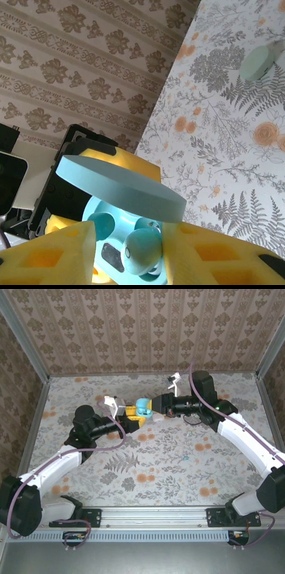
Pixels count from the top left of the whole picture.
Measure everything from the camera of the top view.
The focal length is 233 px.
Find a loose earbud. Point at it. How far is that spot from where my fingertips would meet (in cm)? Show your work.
Where the fingertips would meet: at (129, 230), depth ≈ 9.3 cm
Loose earbud: at (259, 62), depth ≈ 39.2 cm
Forward = object depth - fingertip depth = 39.2 - 9.3 = 29.9 cm
Right of the fingertips ≈ 22.5 cm
Down from the fingertips ≈ -17.2 cm
Distance = √(forward² + right² + down²) = √(29.9² + 22.5² + (-17.2)²) = 41.2 cm
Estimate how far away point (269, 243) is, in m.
0.331
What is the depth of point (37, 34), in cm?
58.2
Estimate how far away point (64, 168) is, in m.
0.093
